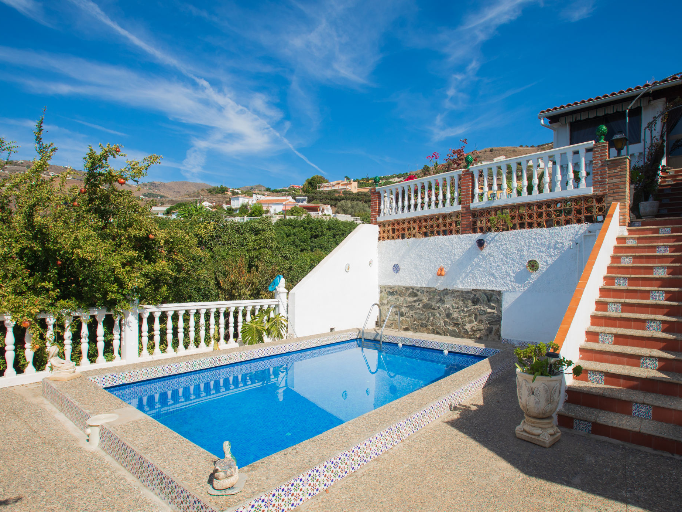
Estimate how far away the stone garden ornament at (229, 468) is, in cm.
230.1
